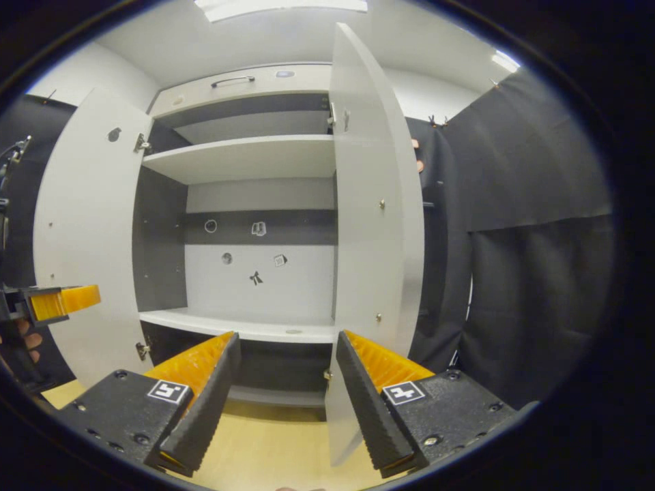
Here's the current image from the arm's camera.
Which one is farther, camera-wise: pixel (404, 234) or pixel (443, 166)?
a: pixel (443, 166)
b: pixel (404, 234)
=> a
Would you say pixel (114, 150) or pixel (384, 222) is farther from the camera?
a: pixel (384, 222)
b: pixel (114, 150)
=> b
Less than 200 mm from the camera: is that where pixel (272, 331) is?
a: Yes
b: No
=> b
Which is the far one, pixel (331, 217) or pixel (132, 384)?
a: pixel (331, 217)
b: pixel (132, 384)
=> a
